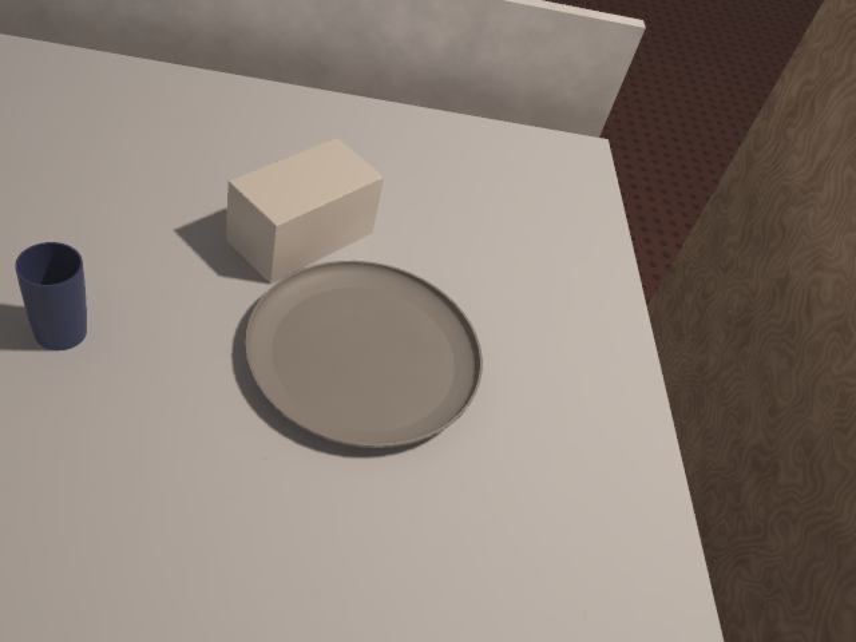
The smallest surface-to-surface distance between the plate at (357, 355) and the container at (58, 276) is 14.3 cm.
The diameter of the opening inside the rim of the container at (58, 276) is 4.9 cm.
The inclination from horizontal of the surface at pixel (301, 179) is 0°.
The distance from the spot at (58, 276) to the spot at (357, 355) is 28.3 cm.
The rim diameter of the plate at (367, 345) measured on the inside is 22.6 cm.
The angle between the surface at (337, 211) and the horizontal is 90°.
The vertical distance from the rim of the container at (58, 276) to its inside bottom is 8.4 cm.
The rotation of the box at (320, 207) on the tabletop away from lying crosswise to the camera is 45°.
